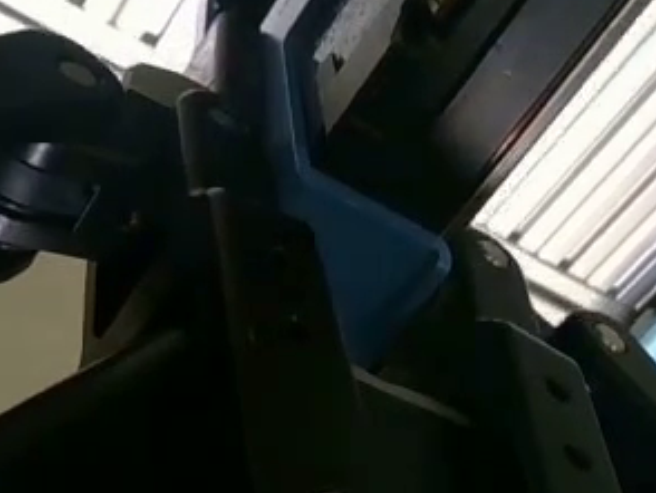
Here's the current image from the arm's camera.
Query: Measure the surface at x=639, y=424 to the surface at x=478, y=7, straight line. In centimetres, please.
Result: 5.6 cm
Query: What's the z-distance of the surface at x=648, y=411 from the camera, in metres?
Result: 0.109 m
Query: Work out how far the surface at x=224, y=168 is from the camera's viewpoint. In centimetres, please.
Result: 10.7 cm
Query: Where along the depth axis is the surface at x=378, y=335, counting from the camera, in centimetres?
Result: 12.6 cm
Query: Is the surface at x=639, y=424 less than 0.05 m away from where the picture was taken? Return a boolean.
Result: false
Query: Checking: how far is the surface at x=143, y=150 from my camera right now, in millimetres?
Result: 108 mm
